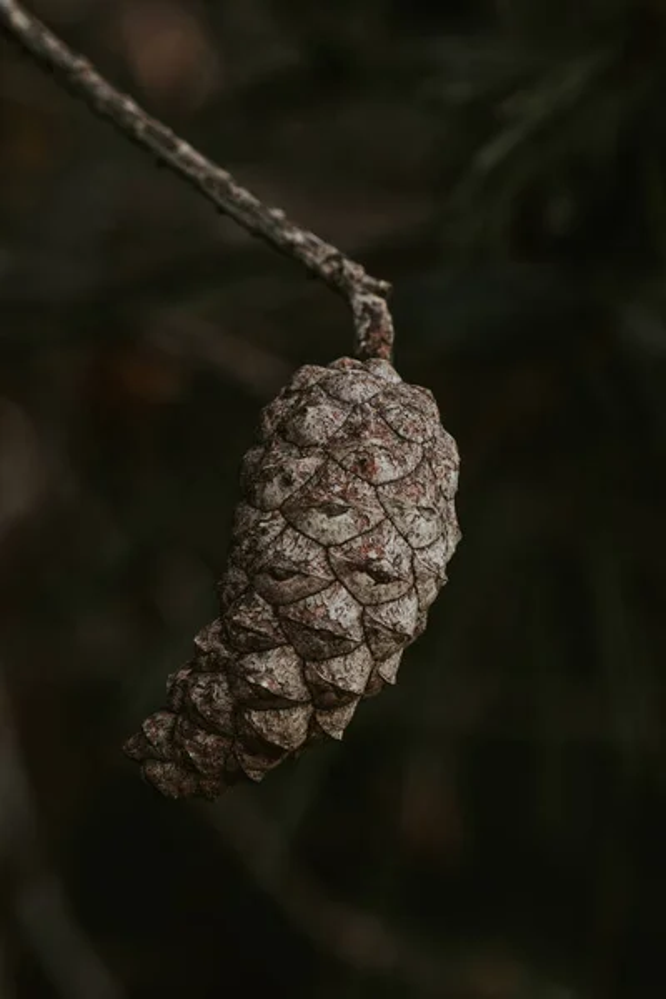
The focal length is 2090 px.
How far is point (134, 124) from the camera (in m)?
0.315
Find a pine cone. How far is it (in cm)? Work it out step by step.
Pixel: (312, 578)
Endpoints: (205, 795), (408, 385)
Span in the image = sqrt((408 - 205)^2 + (795 - 385)^2) = 458 px
Real span ≈ 6.2 cm
Depth = focal length * real span / span in the image = 2090 * 6.2 / 458 = 28.3 cm
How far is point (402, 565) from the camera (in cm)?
28.3
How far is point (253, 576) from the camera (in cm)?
28.4
